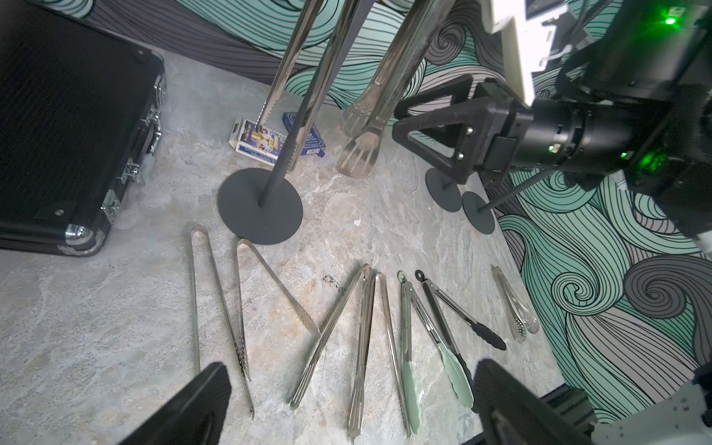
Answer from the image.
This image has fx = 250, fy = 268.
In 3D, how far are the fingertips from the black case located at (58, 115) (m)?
I'd put it at 0.438 metres.
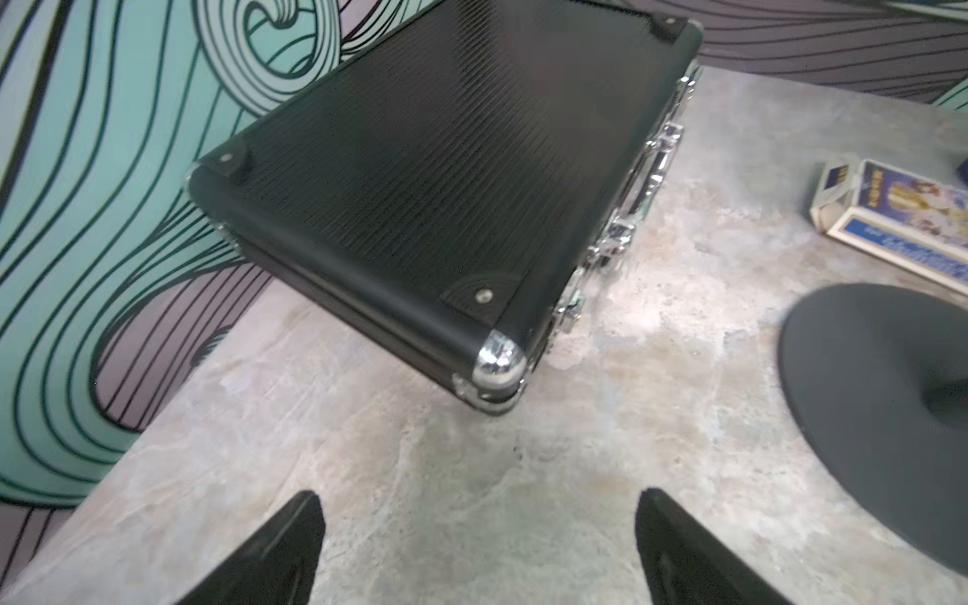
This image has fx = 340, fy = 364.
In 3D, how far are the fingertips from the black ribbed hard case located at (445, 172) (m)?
I'd put it at 0.148 metres.
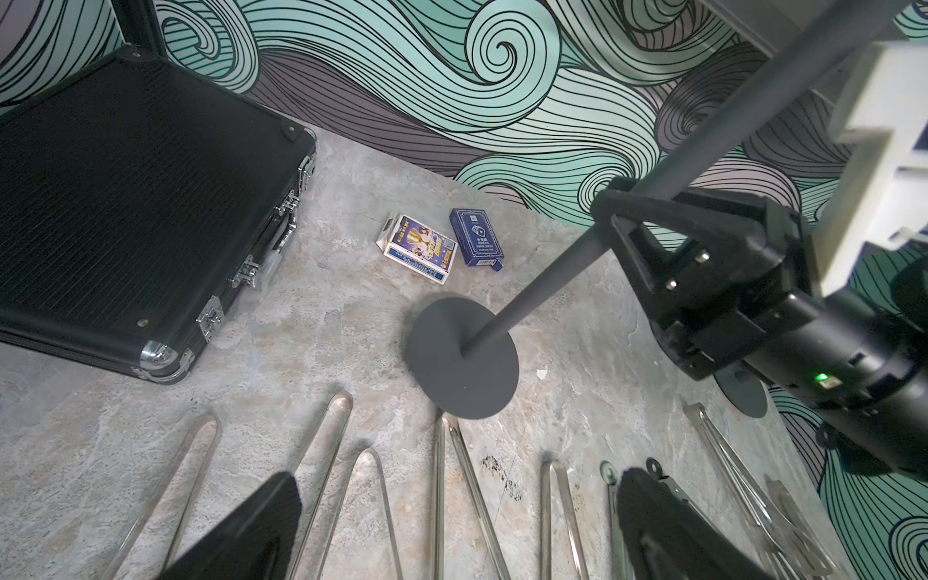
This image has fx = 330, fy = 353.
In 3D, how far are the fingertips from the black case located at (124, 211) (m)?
I'd put it at 0.367 metres.
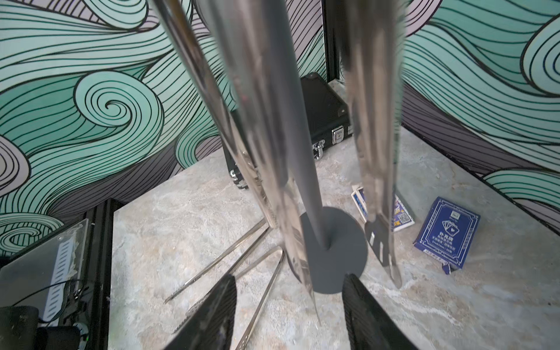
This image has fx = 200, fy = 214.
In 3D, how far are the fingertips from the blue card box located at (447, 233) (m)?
I'd put it at 0.338 metres.
